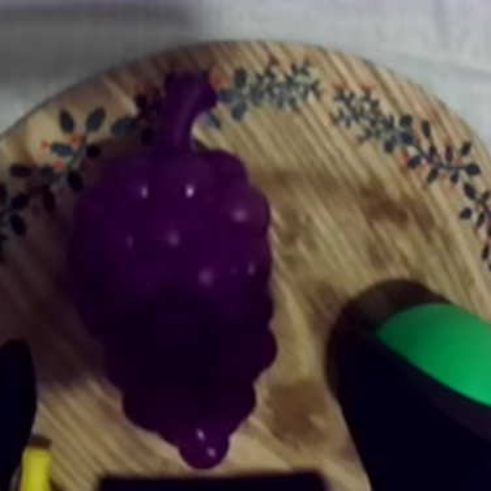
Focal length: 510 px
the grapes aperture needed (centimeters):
6.2
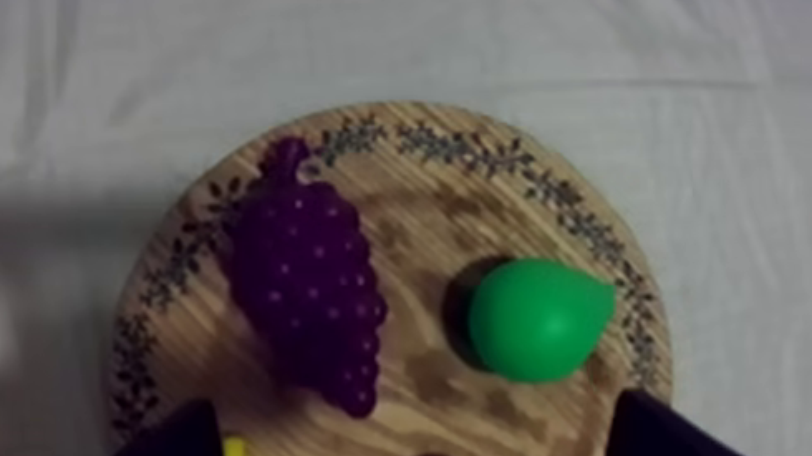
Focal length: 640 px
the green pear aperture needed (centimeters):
7.0
